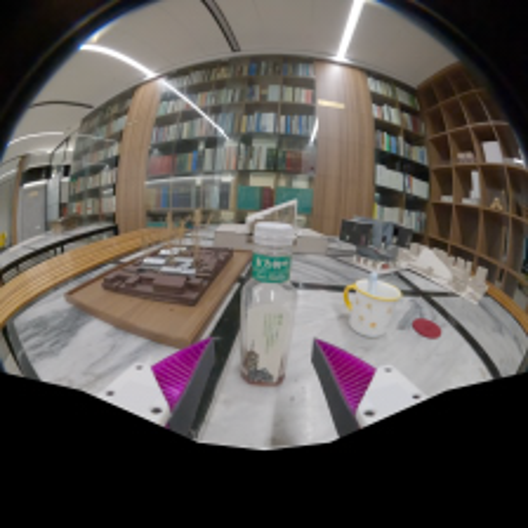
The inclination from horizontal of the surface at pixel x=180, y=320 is 1 degree.
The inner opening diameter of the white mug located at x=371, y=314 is 8.4 centimeters.
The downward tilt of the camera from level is 17 degrees.
